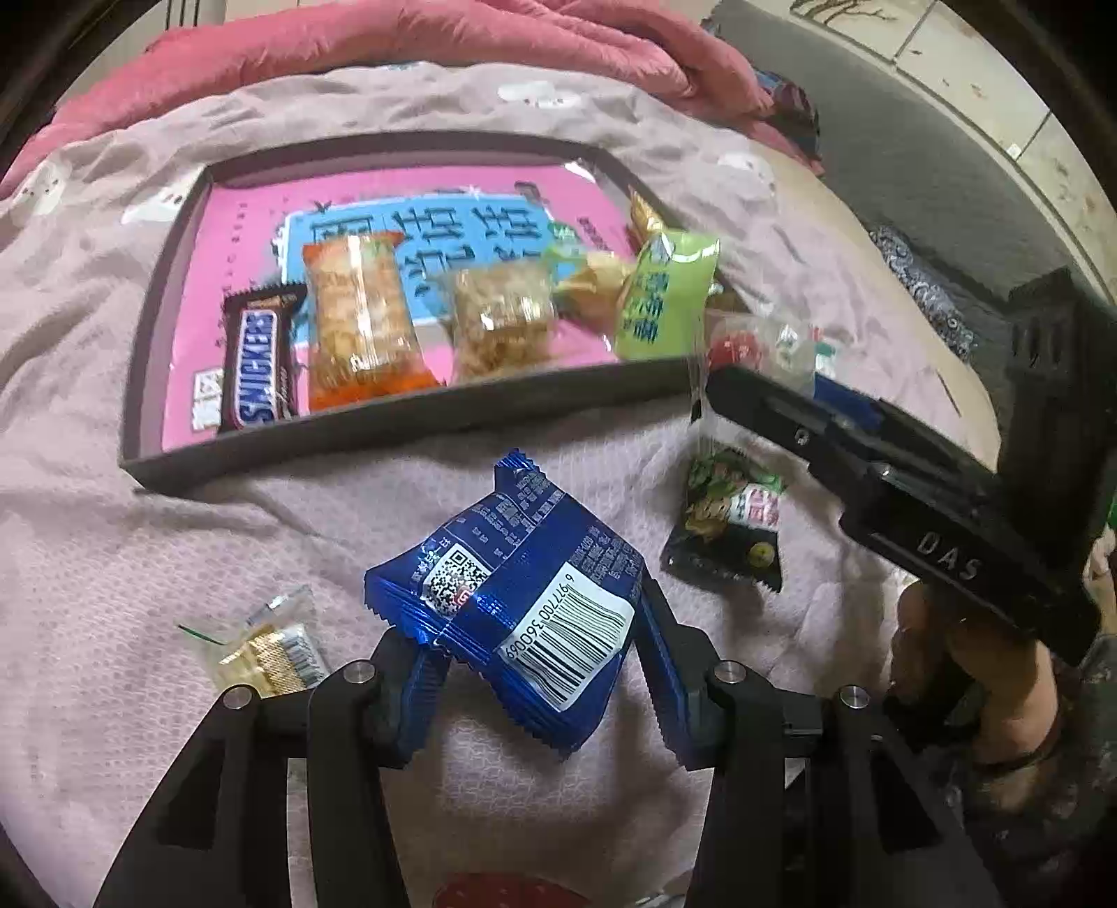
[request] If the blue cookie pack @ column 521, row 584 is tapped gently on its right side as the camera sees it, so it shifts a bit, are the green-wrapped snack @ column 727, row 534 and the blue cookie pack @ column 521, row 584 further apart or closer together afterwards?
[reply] further apart
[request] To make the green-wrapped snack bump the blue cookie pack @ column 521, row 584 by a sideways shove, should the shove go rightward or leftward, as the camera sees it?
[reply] leftward
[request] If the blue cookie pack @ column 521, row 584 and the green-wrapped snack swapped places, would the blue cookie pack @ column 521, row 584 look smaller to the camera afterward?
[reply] yes
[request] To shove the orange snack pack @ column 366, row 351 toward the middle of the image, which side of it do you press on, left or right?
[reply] left
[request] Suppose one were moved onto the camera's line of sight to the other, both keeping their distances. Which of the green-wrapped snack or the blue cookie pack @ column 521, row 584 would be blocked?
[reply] the green-wrapped snack
